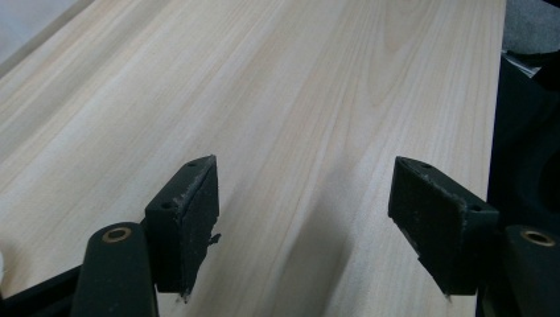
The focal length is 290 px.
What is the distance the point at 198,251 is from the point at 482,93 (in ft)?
0.60

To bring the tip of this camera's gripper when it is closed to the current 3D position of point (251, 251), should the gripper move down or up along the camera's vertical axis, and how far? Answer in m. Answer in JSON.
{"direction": "down", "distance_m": 0.030}

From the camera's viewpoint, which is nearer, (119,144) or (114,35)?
(119,144)

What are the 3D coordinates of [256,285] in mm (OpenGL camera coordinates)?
(-9, -49, -110)

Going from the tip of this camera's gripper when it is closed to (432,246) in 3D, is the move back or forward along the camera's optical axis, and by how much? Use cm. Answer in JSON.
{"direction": "back", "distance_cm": 3.8}

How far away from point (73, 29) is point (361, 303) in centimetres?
18.4

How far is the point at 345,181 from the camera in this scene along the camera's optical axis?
13.3 cm

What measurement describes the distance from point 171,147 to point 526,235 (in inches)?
4.82

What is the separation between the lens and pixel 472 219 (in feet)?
0.21

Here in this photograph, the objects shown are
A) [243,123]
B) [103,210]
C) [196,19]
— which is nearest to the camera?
[103,210]

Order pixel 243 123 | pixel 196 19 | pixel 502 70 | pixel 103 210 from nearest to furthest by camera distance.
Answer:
pixel 103 210
pixel 243 123
pixel 196 19
pixel 502 70

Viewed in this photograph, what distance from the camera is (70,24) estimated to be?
0.14 m

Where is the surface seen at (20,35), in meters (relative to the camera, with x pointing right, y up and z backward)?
(-0.113, 0.054, -0.124)

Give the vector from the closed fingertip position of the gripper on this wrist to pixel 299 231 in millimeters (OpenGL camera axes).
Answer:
(-2, -23, -7)

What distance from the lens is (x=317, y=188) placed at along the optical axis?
130 millimetres

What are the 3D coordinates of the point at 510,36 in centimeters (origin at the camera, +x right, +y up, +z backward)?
(100.5, 53.4, -124.1)

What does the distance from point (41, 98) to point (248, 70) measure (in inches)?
3.70

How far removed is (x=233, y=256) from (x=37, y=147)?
0.302 ft

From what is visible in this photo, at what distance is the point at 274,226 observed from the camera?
12.0 cm

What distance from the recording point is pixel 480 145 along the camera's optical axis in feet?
0.51

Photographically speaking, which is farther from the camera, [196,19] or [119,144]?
[196,19]

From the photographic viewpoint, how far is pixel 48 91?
0.13 meters

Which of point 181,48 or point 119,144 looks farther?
point 181,48

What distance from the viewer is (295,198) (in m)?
0.13

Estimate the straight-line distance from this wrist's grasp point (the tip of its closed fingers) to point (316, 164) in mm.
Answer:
23

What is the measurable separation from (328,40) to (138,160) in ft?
0.40

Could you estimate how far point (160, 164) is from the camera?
0.402ft
